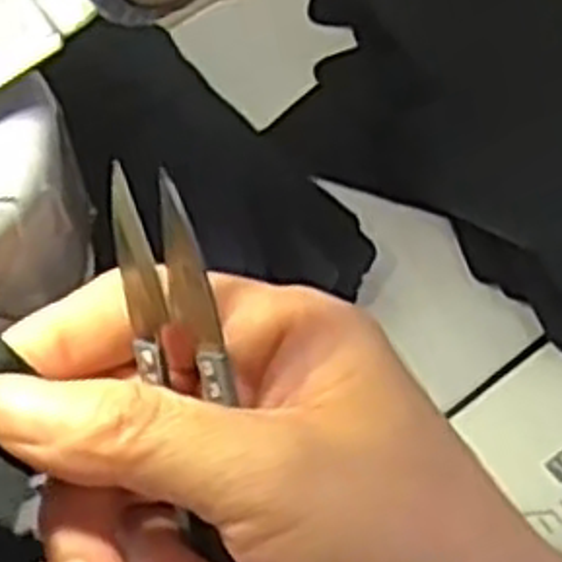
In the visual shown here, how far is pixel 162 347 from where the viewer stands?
0.772 feet

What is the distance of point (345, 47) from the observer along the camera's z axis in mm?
445

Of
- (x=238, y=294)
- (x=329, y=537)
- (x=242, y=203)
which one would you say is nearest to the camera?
(x=329, y=537)

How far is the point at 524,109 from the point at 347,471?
24.3 centimetres

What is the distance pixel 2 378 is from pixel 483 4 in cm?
27.5

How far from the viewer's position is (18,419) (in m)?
0.22

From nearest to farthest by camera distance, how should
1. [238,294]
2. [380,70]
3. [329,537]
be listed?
[329,537]
[238,294]
[380,70]

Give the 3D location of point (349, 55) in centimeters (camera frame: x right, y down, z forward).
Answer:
(2.6, -8.5, 44.3)

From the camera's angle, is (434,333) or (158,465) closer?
(158,465)

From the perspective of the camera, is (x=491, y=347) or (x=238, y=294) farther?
(x=491, y=347)

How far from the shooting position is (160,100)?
0.39 m

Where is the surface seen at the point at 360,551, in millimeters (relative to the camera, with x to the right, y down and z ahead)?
(14, 49, 206)

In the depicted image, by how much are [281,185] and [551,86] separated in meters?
0.11

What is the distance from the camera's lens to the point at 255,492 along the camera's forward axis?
8.17 inches

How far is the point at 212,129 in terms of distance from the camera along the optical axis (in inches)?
15.83

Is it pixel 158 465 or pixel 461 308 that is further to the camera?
pixel 461 308

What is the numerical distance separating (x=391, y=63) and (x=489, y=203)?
68mm

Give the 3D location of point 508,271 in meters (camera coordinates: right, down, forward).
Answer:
(0.080, -0.003, 0.406)

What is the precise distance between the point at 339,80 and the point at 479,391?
12.8cm

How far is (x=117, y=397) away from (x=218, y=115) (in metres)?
0.21

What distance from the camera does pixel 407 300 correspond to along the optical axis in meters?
0.42

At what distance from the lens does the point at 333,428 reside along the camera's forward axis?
0.22 metres

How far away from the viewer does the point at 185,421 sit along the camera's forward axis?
21.6 cm
